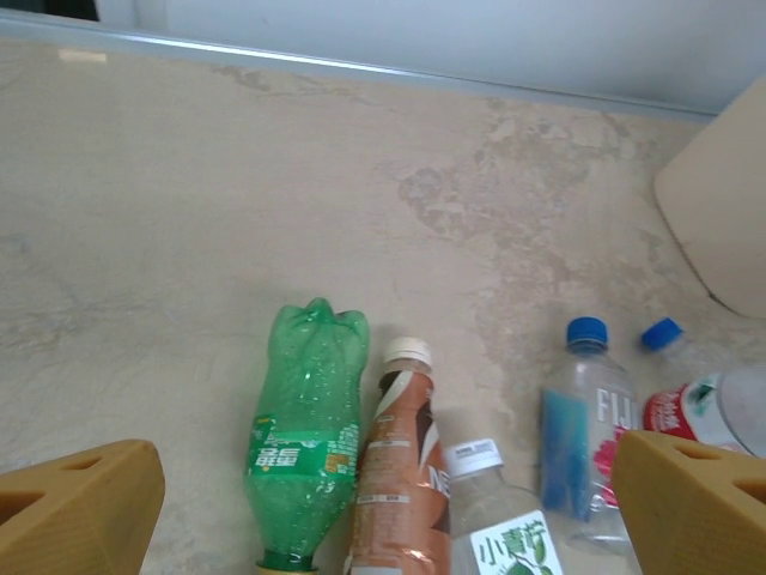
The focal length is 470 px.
Sliding the Fiji bottle at column 583, row 419 straight sideways in the image until it meets the green bottle at column 305, row 431, which direction would it travel: right or left?
Answer: Left.
To set a sponge in the opposite half of the image from the lime-label bottle at column 503, row 533, should the robot put it in the left or right half?
Answer: Left.
For the quickest grab of the Fiji bottle at column 583, row 419, should the gripper parked at the left or right edge of the picture be used?
Answer: Right.
To set a block down between the lime-label bottle at column 503, row 533 and the green bottle at column 305, row 431 in the image, which side of the green bottle at column 305, row 431 should it go on, right or left?
Answer: Right.
Treating the image as a 2D array with row 0 at the bottom, is the green bottle at column 305, row 431 in a lower-numbered row than the lime-label bottle at column 503, row 533?
Answer: No.
Zoomed in at the top of this image and scrolling down, which of the lime-label bottle at column 503, row 533 or the green bottle at column 305, row 431 comes into view first?
Answer: The green bottle.
